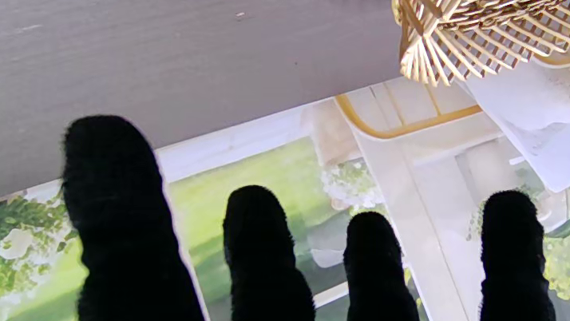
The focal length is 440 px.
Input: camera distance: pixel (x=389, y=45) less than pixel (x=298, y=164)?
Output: Yes
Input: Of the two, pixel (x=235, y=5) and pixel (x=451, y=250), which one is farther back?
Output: Pixel (x=451, y=250)
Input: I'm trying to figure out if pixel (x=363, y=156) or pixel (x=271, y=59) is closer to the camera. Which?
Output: Pixel (x=271, y=59)
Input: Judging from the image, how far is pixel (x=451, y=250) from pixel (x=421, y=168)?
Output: 10.4 cm
